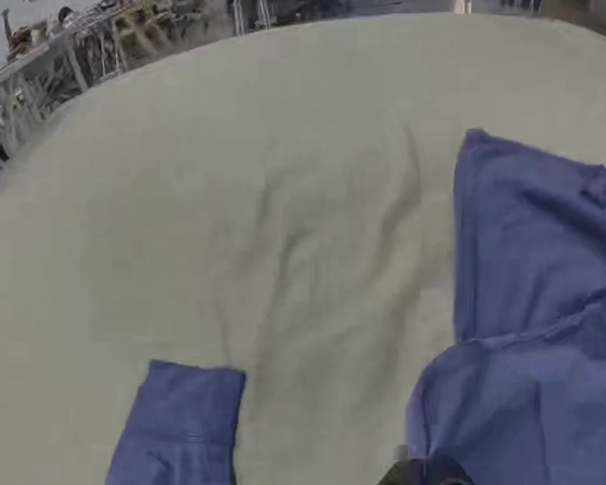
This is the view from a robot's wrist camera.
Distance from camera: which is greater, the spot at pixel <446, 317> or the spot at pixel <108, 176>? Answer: The spot at pixel <108, 176>, by depth.
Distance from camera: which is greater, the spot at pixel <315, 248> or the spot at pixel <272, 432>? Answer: The spot at pixel <315, 248>, by depth.
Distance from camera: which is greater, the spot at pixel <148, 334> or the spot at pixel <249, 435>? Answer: The spot at pixel <148, 334>, by depth.
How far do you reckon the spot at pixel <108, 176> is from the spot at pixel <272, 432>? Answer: roughly 48.1 centimeters
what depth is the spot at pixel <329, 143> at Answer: Somewhere near 44.1 centimeters.
